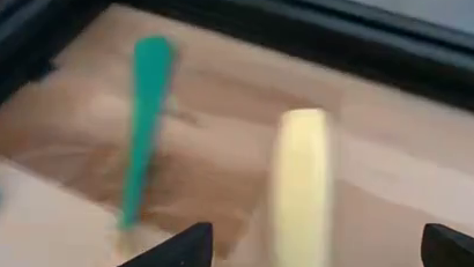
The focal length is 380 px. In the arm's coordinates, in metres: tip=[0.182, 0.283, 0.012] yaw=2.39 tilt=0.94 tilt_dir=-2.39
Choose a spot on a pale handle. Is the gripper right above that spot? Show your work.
Pale handle: at (298, 230)
Where the gripper would land: (303, 255)
Gap right in the image: about -0.001 m
Gap up in the image: about 0.009 m
Image right, in the arm's axes = (cos(yaw), sin(yaw)) = (cos(2.39), sin(2.39)) = (-0.731, 0.683)
Image up, in the arm's axes = (-sin(yaw), cos(yaw)) = (-0.683, -0.731)
Move = gap right * image right + gap up * image up = -0.001 * (-0.731, 0.683) + 0.009 * (-0.683, -0.731) = (-0.005, -0.007) m
Goal = tip + move = (0.182, 0.283) + (-0.005, -0.007) = (0.177, 0.276) m
Length of the move = sqrt((-0.005)^2 + (-0.007)^2) = 0.009 m
Lined up (within 0.02 m)? 0.009 < 0.02, so yes
